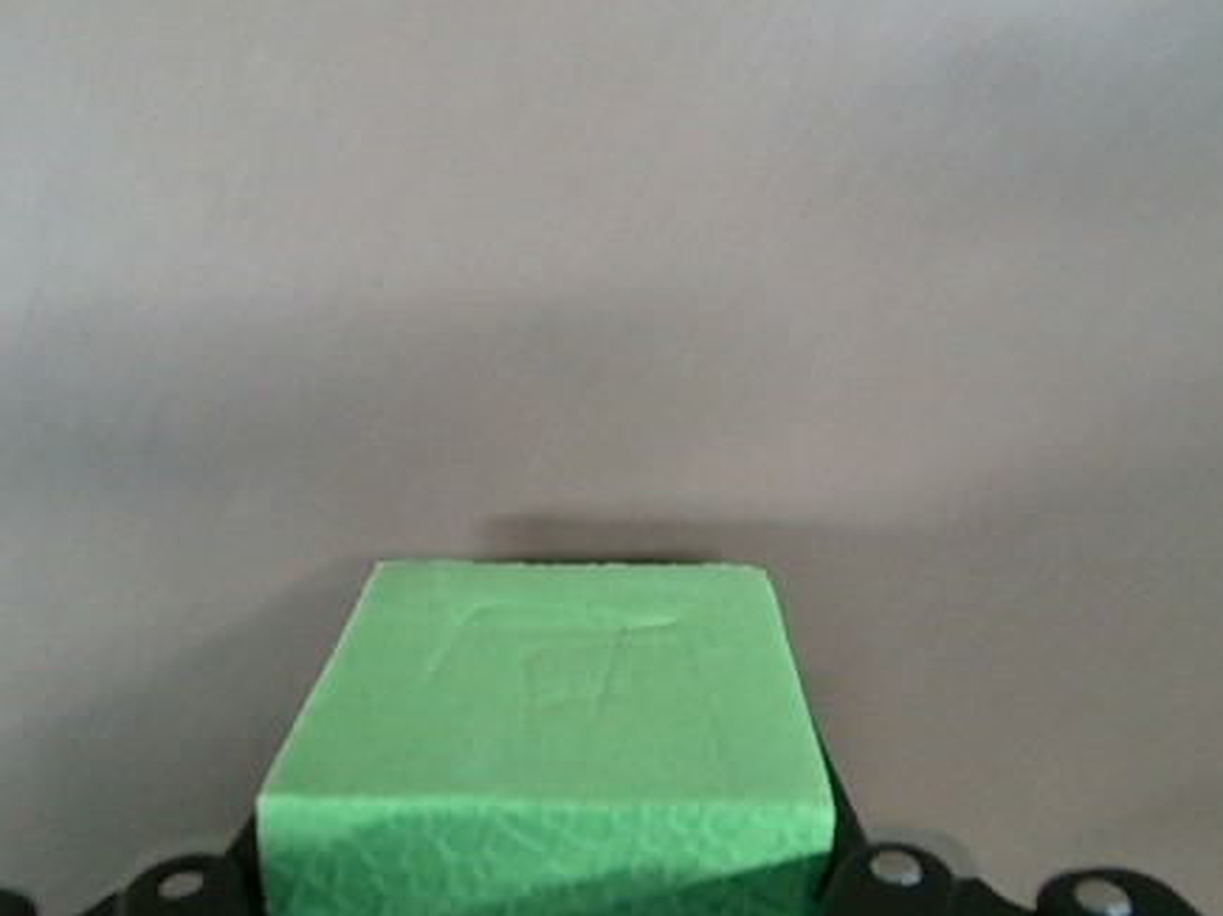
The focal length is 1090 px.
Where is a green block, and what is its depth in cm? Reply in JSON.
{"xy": [548, 799], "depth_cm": 11.2}
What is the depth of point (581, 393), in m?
0.187
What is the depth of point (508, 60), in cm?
17.7
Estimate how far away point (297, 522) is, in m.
0.190
